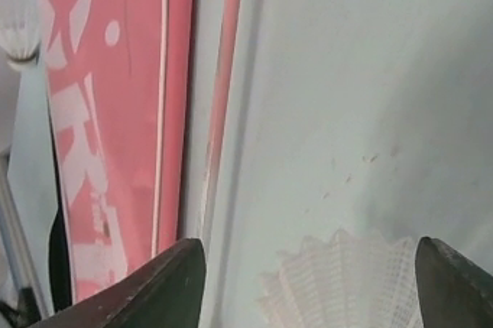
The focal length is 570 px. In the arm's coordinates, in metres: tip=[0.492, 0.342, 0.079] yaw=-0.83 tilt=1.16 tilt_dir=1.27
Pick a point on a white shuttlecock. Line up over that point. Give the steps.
White shuttlecock: pixel (339, 305)
Where the gripper would land: (446, 235)
Error right in the image: about -0.041 m
Error up in the image: about -0.027 m
Image right, in the arm's axes = (cos(yaw), sin(yaw)) = (cos(-0.83), sin(-0.83)) = (0.675, -0.738)
Image up, in the arm's axes = (-sin(yaw), cos(yaw)) = (0.738, 0.675)
Move = error right * image right + error up * image up = -0.041 * (0.675, -0.738) + (-0.027) * (0.738, 0.675) = (-0.048, 0.012) m
Goal = tip + move = (0.492, 0.342) + (-0.048, 0.012) = (0.444, 0.354) m
Length of the move = sqrt((-0.048)^2 + 0.012^2) = 0.049 m
Already lined up (within 0.02 m)? 0.049 >= 0.02, so no
